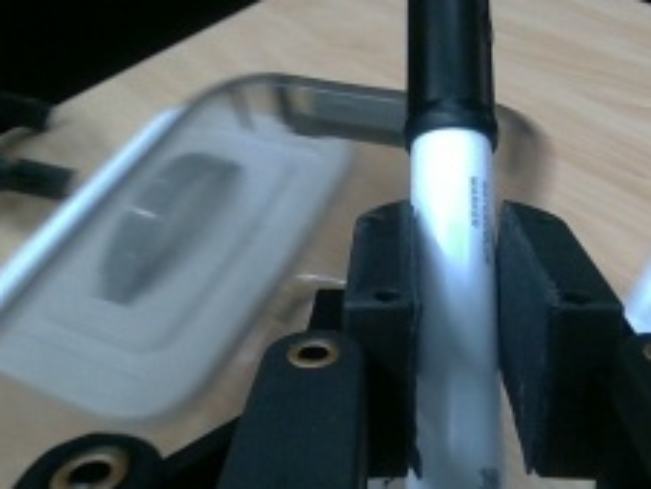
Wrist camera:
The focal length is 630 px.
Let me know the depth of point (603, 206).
I'd estimate 38 centimeters.
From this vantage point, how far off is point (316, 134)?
About 31 centimeters.
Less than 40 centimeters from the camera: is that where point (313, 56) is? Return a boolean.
False
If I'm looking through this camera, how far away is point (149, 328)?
Its depth is about 37 centimeters.
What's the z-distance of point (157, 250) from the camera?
Point (157, 250) sits about 41 centimeters away.
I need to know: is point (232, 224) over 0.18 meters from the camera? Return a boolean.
True
